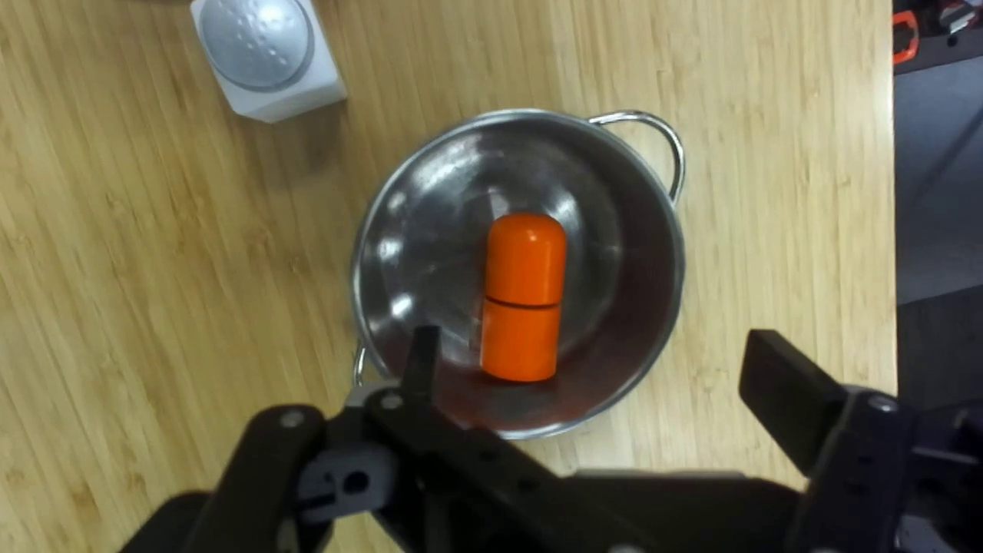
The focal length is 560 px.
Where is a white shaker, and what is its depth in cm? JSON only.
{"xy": [261, 35], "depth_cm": 16.5}
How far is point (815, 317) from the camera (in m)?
0.28
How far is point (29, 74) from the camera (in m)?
0.22
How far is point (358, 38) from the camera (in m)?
0.23
